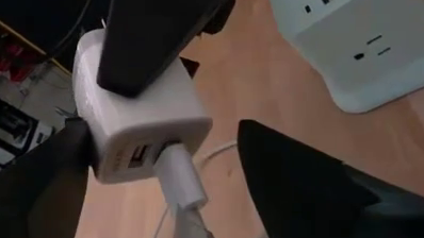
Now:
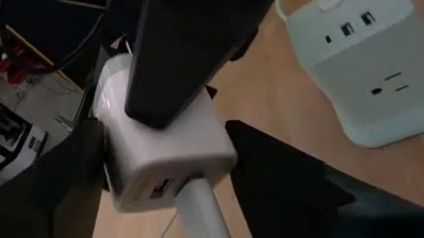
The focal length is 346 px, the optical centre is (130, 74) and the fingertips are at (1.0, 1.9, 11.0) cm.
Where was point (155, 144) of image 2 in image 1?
[129, 112]
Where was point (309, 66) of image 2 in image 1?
[291, 37]
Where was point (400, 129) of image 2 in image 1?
[385, 92]
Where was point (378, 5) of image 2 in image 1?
out of view
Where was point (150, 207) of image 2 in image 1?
[131, 177]
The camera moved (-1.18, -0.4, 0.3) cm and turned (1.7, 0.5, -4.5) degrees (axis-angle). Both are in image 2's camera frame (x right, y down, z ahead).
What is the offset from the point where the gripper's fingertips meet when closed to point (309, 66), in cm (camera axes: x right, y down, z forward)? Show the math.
Same point in image 1: (291, 37)
Lens distortion: small
With the camera's turn undone = (291, 37) rotated by (-1.7, -0.5, 4.5) degrees = (289, 60)
Parallax in x = 289 − 309 = -20 px
Pixels from centre = 289 − 130 = 159 px
Depth = (focal length × move right − pixels from centre × move ahead) ÷ parallax = (346 × (-1.18) − 159 × 0.3) ÷ (-20) = (-408.28 − 47.7) ÷ (-20) = -455.98 ÷ (-20) = 22.8 cm
Right of the camera = (x − centre x) × depth ÷ focal length = (309 − 130) × 22.8 ÷ 346 = 11.8 cm
Down from the camera = (y − centre y) × depth ÷ focal length = (66 − 74) × 22.8 ÷ 346 = -0.5 cm
From the fingertips = (right, down, depth) − fingertips = (11.8, -0.5, 22.8) − (1.0, 1.9, 11.0) = (10.8, -2.4, 11.8) cm
Between the fingers? no
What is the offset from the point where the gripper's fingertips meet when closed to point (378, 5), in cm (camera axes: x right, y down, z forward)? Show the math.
Same point in image 1: out of view, so can't triangulate
Estimated depth ≈ 20.9 cm
Right of the camera ≈ 15.2 cm
Down from the camera ≈ -4.2 cm
From the fingertips = (right, down, depth) − fingertips = (15.2, -4.2, 20.9) − (1.0, 1.9, 11.0) = (14.2, -6.1, 9.9) cm
Between the fingers? no
